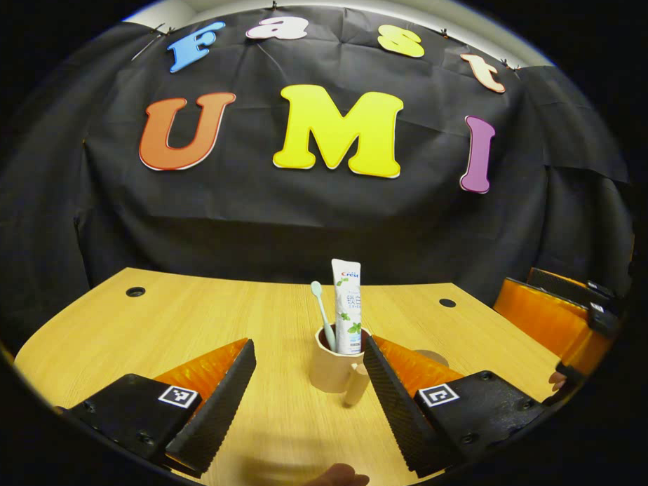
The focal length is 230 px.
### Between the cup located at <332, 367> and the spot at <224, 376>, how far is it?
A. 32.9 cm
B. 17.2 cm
B. 17.2 cm

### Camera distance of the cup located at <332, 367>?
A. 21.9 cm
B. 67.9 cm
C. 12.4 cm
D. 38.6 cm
A. 21.9 cm

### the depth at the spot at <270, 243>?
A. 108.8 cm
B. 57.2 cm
B. 57.2 cm

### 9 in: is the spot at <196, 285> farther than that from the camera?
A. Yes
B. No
A. Yes

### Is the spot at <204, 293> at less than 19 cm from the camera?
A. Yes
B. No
B. No

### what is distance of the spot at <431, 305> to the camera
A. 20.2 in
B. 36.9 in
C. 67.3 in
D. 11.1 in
A. 20.2 in

